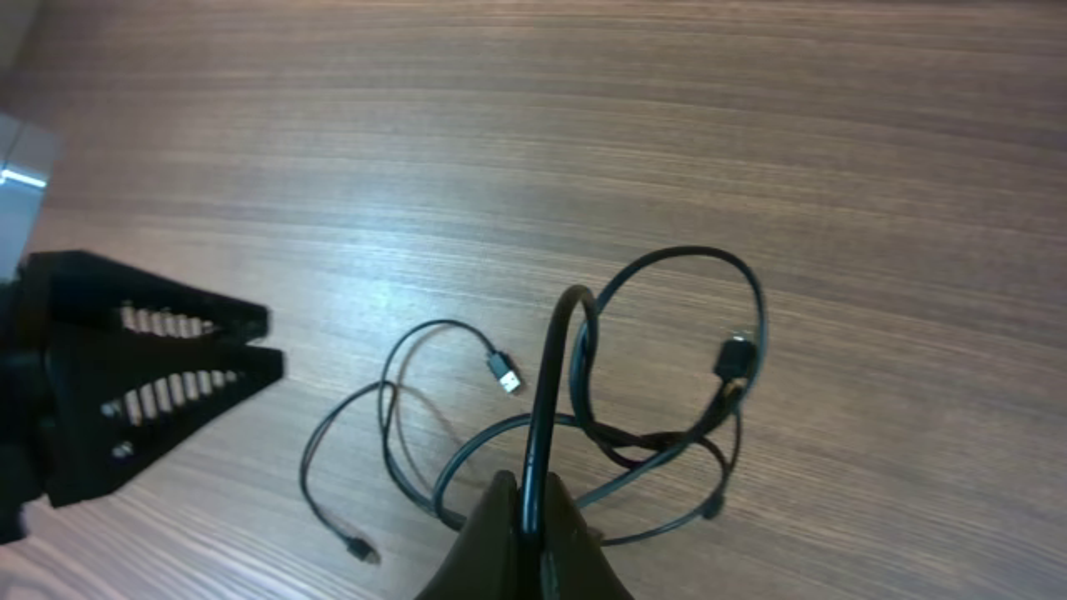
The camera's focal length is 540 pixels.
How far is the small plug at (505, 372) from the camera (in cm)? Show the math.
Actual size ≈ 3.1 cm
Opposite edges: (493, 354), (516, 389)
Size in the image = √((516 - 493)² + (389 - 354)²) = 42 px
Depth = focal length × actual size / size in the image = 540 × 3.1 / 42 = 39.9 cm
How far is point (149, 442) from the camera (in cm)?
20.5
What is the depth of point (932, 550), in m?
0.308
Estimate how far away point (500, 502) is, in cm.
7.8
